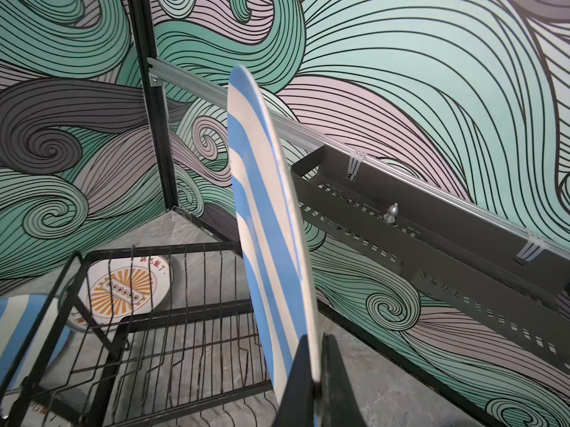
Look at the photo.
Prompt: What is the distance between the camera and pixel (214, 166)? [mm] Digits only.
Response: 673

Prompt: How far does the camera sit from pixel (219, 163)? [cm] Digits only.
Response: 65.8

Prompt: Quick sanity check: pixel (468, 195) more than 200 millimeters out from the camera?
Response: yes

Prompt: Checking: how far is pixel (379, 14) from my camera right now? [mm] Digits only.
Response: 315

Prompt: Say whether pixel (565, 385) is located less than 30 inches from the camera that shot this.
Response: yes

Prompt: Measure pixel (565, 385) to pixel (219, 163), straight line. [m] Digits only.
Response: 0.844

